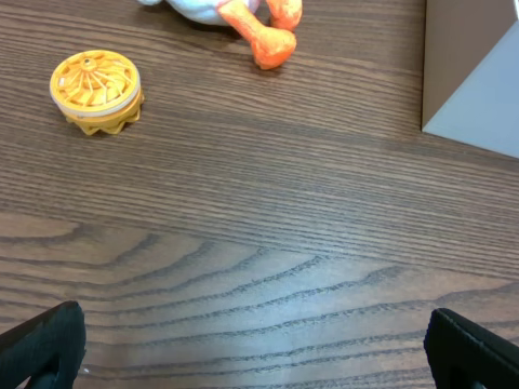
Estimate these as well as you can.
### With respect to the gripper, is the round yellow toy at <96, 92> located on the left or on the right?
Left.

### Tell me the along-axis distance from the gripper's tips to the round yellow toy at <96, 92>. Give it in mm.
About 136 millimetres.

